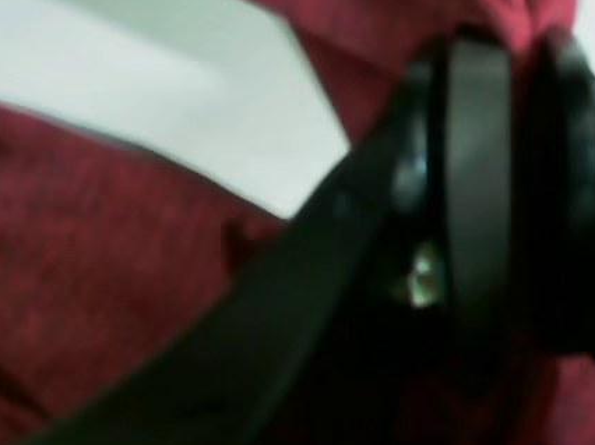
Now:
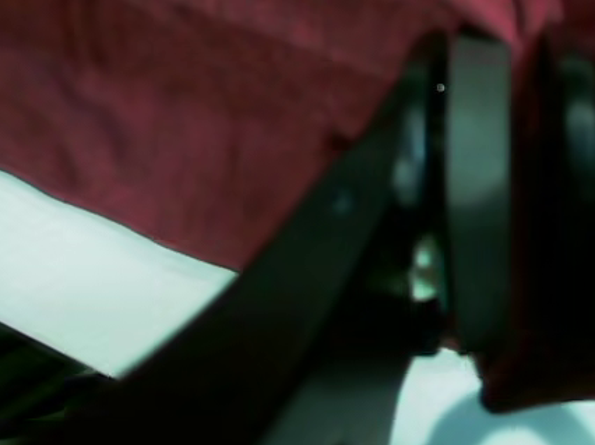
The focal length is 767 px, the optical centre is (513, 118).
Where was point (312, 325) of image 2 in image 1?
on the gripper
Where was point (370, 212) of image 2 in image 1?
on the gripper
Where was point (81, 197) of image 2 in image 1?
out of view
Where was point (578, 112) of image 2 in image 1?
on the gripper
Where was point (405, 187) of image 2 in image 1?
on the gripper
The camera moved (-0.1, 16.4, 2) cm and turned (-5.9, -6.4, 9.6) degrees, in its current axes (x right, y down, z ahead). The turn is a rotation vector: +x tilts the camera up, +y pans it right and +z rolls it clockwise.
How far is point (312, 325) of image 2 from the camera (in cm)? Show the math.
Match in image 1: it moves with the camera, so can't triangulate
Estimated depth ≈ 6.5 cm
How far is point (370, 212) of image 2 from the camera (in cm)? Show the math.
Match in image 1: it moves with the camera, so can't triangulate
Estimated depth ≈ 8.1 cm
